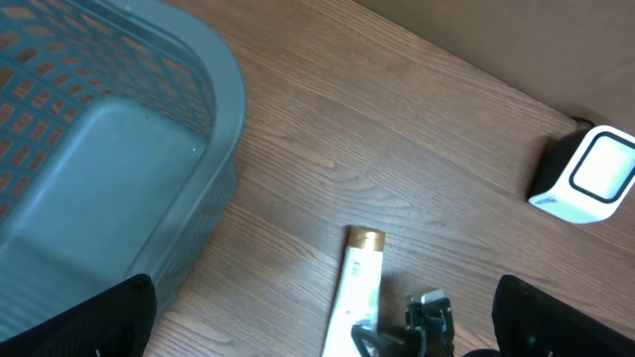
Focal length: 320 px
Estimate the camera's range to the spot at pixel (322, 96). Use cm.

The depth is 49.1cm.

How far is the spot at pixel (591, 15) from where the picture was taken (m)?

Somewhere near 0.368m.

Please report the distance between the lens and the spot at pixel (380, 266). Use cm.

Maybe 43.9cm.

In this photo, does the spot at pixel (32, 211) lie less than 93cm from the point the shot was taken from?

yes

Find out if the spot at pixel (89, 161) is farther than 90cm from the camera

no

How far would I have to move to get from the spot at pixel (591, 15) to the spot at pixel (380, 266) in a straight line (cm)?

Best guess: 39.1cm.

